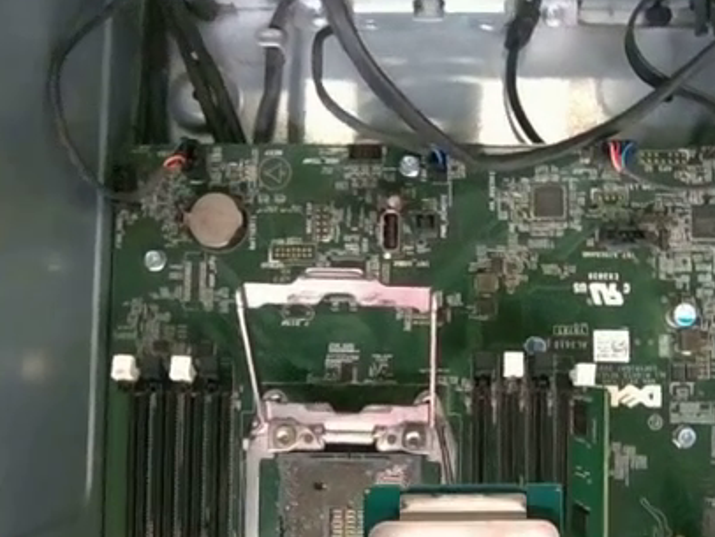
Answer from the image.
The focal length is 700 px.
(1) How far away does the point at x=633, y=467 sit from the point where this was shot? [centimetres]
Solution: 23.9 centimetres
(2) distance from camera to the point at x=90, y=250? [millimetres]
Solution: 261 millimetres
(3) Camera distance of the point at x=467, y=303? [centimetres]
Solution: 25.4 centimetres
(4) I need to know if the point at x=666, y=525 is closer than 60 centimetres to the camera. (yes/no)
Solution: yes
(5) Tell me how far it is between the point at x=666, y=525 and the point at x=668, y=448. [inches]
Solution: 1.1 inches
